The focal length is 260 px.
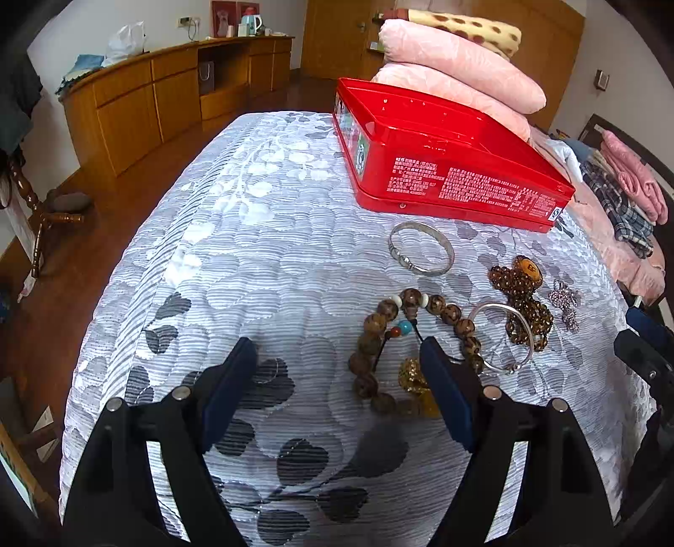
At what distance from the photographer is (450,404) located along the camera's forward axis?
0.073 metres

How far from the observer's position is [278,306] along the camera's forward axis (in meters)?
0.134

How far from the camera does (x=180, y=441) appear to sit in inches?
1.81

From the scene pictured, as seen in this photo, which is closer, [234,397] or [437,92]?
[234,397]

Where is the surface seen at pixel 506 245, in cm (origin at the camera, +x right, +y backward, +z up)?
(15.1, -19.8, 2.8)

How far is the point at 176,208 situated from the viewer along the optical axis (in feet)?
0.560

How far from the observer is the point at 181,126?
1196mm

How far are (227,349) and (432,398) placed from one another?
100 millimetres

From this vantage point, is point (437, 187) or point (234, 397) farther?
point (437, 187)

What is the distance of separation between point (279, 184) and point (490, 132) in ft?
1.129

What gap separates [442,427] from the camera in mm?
103

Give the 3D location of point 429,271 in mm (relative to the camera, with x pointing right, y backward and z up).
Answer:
(58, -161, 4)

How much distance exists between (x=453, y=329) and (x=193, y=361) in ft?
0.462

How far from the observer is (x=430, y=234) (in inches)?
7.40

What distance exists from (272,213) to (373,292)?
3.65 inches

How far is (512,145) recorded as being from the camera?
0.901 feet

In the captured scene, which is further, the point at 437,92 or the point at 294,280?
the point at 437,92
